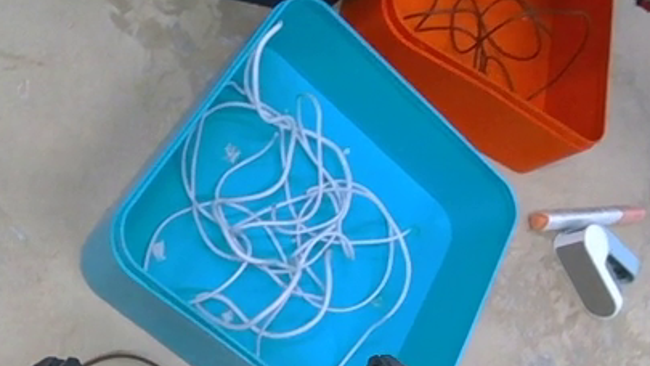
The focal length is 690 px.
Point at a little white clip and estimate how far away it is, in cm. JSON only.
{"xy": [599, 260], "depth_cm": 47.7}
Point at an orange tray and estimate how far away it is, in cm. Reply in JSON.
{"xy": [524, 105], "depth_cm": 42.6}
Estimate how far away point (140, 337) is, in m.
0.34
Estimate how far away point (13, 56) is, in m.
0.34
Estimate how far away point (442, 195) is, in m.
0.44
